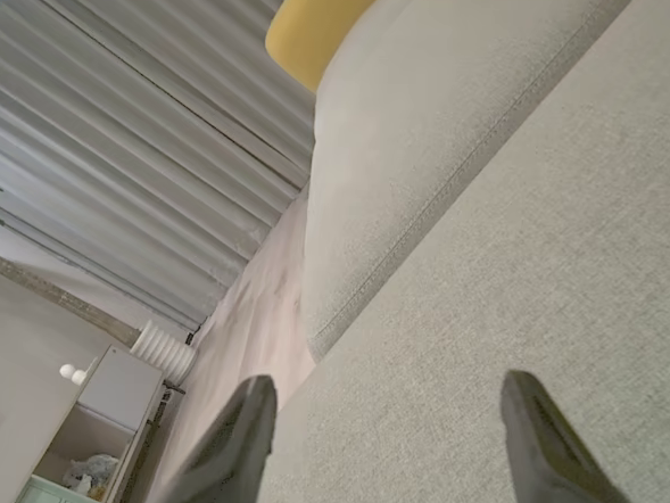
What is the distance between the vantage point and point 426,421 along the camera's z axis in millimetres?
250

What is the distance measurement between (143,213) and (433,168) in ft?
11.661

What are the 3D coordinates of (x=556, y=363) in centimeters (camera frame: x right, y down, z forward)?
(8.5, 4.2, 20.5)

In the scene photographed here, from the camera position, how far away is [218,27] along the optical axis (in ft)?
11.538

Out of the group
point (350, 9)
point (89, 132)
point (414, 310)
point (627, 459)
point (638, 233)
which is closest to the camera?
point (627, 459)

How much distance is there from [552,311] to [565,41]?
407mm

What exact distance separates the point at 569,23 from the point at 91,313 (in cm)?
335.3

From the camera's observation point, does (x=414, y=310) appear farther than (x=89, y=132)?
No

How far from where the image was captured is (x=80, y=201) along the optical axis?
3873 mm

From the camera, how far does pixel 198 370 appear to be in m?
3.230

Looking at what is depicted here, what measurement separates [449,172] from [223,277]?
356.1cm

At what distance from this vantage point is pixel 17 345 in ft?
10.405

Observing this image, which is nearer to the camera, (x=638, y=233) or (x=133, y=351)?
(x=638, y=233)

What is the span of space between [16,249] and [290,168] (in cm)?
185.2

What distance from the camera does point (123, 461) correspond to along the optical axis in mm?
2613

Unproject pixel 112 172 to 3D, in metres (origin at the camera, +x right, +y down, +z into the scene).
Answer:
(-1.409, -0.484, 3.806)

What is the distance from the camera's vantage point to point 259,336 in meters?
2.422

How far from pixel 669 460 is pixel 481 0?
785 mm

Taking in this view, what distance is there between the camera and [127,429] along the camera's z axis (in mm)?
2699

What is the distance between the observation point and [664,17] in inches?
12.29

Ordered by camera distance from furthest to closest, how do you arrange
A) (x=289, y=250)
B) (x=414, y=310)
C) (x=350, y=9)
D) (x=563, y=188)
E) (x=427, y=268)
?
(x=289, y=250)
(x=350, y=9)
(x=427, y=268)
(x=414, y=310)
(x=563, y=188)

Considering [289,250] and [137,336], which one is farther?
[137,336]

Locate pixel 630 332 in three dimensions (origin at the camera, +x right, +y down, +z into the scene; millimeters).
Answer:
(102, 27, 184)
